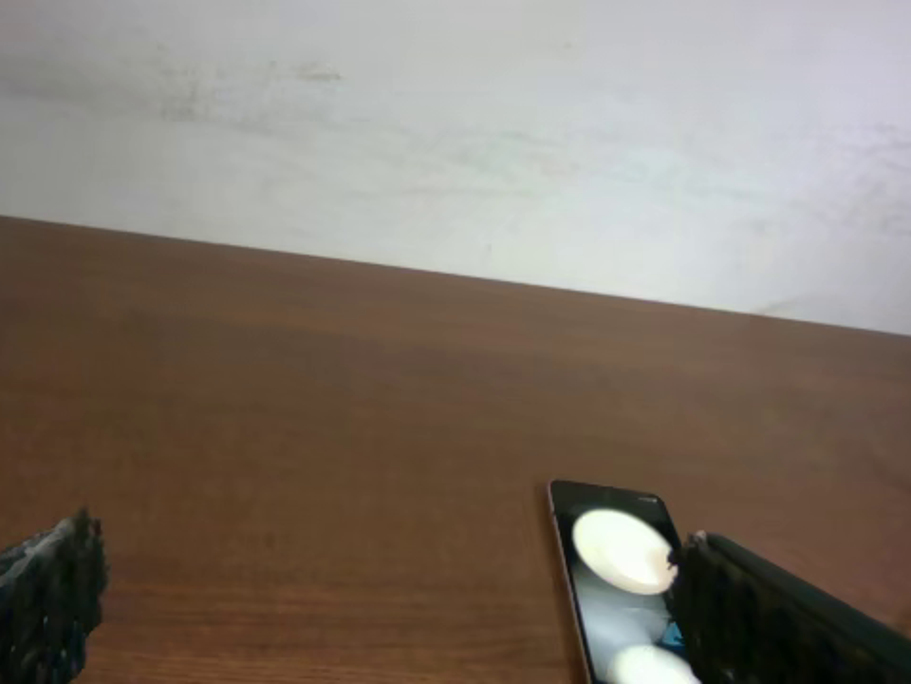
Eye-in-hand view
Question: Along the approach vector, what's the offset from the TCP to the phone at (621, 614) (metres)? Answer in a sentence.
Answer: Along the tool axis, the phone at (621, 614) sits beyond the tool tip by 0.138 metres.

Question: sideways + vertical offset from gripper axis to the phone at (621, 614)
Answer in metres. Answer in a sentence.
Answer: It's 0.107 metres right and 0.176 metres down in the gripper's frame.

